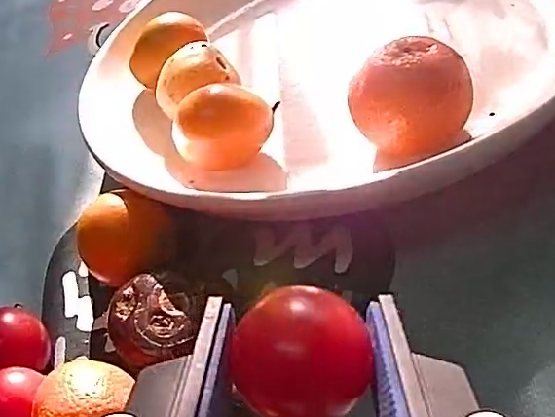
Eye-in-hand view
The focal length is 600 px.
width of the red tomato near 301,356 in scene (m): 0.028
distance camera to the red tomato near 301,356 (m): 0.106
